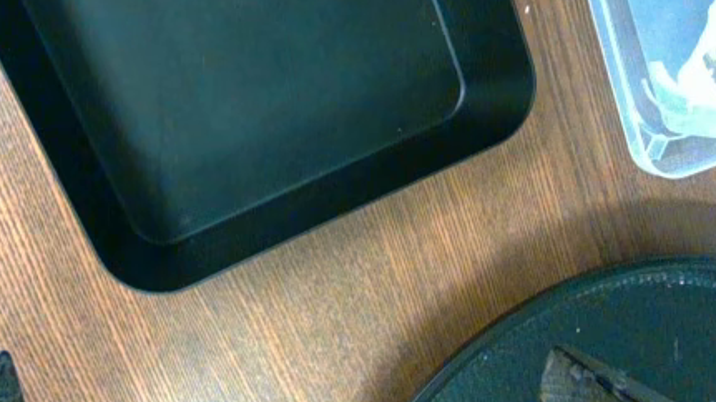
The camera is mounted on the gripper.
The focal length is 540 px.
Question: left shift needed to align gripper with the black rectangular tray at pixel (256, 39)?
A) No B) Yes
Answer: B

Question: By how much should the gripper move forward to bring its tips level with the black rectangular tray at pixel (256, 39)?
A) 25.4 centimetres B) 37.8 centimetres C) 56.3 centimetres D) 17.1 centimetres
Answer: D

